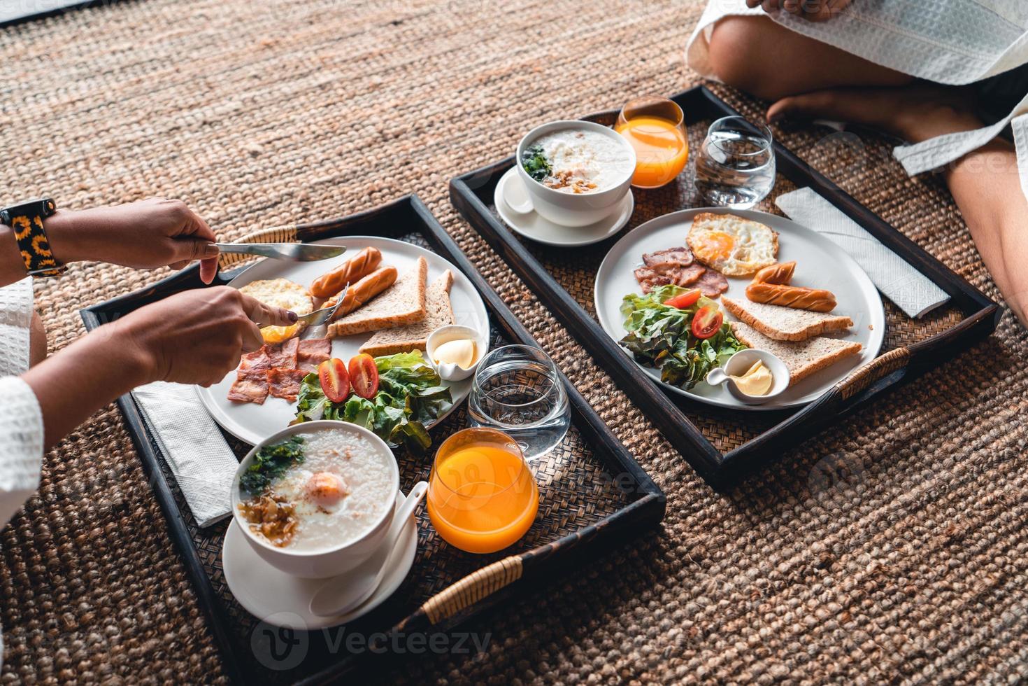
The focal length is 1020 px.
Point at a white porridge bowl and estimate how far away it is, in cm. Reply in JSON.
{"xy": [345, 543], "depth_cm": 73.6}
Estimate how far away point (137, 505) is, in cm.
89.6
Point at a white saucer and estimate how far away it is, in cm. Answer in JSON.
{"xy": [297, 591], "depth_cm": 77.5}
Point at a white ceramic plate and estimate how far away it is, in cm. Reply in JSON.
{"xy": [343, 346], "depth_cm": 96.2}
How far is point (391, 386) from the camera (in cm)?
89.4
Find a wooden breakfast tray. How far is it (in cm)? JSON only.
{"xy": [697, 420], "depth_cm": 93.1}
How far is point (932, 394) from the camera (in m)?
0.980
